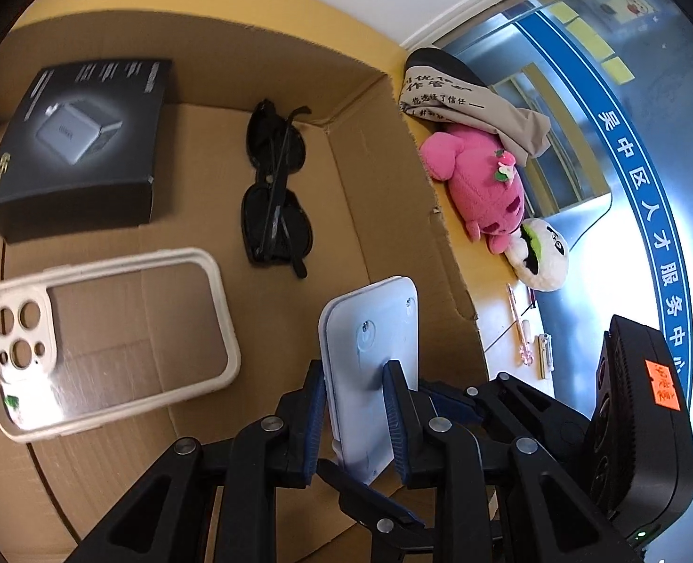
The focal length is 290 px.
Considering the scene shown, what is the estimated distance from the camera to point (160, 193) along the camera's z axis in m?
0.142

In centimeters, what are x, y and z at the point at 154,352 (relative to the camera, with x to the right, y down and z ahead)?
(-9.8, 3.5, 12.1)

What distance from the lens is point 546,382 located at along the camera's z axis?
545mm

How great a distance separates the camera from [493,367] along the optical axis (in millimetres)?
358

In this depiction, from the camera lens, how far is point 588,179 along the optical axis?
488 millimetres

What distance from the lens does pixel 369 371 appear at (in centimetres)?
11.5

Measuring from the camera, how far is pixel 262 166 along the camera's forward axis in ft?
0.621

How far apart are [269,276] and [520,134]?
0.473 meters

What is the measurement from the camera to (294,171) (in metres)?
0.214

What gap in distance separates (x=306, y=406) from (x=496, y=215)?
378 mm

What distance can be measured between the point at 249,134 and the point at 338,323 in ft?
0.558

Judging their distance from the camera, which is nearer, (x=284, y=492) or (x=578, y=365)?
(x=284, y=492)

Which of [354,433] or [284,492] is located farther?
[284,492]

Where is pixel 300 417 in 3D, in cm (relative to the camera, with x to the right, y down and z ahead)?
(-1.4, 4.2, 8.2)

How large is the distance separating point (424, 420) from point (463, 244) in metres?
0.361

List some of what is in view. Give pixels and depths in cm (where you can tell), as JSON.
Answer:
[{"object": "phone case", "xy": [108, 341], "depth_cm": 10.5}, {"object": "sunglasses", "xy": [275, 190], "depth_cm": 18.3}, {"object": "cardboard box", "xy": [433, 232], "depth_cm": 19.1}, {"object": "black box", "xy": [75, 143]}]

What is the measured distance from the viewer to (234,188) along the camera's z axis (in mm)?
178

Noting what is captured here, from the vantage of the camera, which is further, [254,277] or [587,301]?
[587,301]
